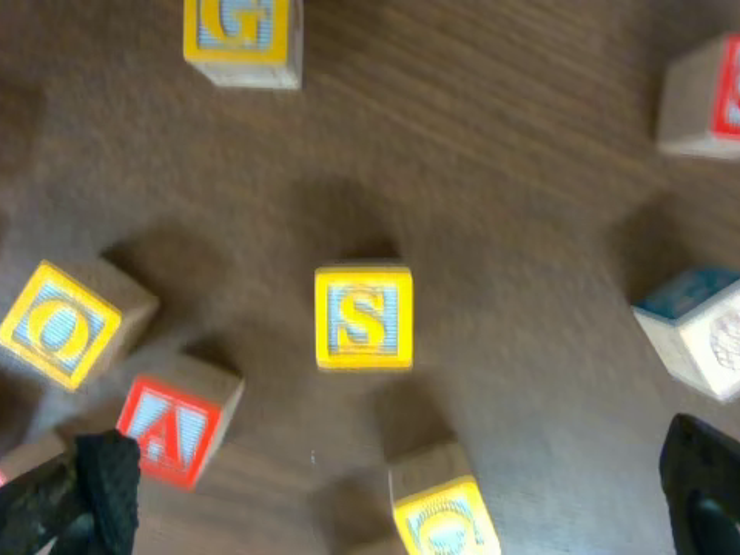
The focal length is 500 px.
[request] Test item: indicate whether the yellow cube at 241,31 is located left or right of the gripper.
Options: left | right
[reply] left
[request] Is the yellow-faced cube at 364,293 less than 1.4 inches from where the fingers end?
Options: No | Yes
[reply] No
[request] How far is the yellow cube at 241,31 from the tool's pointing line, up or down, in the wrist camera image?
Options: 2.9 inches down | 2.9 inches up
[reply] 2.9 inches up
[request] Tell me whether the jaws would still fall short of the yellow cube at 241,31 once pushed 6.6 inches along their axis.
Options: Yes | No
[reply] No
